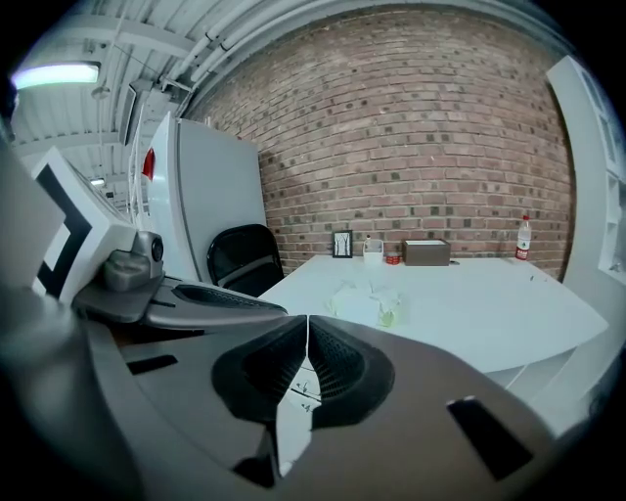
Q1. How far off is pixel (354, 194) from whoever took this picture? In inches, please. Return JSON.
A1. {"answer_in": 28.1}

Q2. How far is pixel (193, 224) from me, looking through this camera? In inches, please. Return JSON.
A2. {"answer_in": 19.7}

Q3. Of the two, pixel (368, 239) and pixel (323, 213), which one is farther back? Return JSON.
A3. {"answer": "pixel (323, 213)"}

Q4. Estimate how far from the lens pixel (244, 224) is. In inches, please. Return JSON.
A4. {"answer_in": 29.6}

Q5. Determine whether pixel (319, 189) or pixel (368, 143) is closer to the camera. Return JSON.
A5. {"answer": "pixel (368, 143)"}

